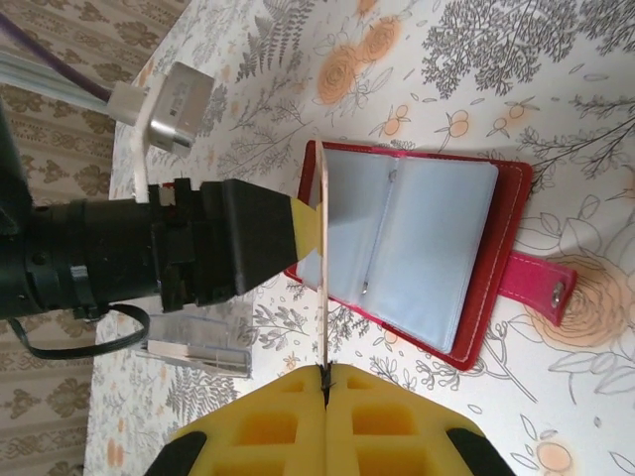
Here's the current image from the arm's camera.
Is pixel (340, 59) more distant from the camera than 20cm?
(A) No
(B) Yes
B
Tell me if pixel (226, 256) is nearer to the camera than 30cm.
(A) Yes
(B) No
A
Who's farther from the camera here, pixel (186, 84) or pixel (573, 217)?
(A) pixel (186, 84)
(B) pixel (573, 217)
A
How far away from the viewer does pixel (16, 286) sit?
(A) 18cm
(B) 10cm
A
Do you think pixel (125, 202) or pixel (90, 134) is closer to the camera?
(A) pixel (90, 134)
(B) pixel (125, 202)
B
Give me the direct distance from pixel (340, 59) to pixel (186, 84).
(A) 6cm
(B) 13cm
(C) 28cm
B
